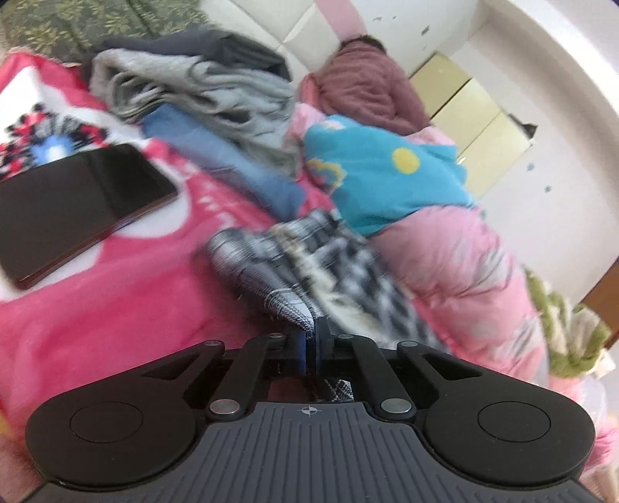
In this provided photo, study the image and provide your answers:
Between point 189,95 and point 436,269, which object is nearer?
point 189,95

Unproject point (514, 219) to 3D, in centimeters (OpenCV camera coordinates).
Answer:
(186.6, -32.4, 217.5)

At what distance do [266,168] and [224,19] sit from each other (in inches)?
22.21

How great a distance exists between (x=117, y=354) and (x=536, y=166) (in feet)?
9.940

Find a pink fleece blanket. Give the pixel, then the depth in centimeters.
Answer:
[116, 310], 12.4 centimeters

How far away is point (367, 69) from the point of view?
0.866 meters

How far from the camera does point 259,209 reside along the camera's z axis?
317 millimetres

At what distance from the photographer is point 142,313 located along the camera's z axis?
13.6 centimetres

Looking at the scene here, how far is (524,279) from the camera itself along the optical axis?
53.4cm

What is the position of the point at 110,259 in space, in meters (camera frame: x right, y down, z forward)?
(-0.118, 0.003, 0.142)

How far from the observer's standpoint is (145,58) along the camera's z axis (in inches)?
7.41

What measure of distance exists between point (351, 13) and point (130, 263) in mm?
1238

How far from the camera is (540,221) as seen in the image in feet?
6.827

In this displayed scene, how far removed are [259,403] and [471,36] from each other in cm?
334.3

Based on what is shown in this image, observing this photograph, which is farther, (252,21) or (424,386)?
(252,21)

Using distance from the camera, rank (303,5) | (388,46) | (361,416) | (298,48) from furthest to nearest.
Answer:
1. (388,46)
2. (298,48)
3. (303,5)
4. (361,416)

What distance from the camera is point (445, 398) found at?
6.2cm

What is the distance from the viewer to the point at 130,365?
11.2 cm
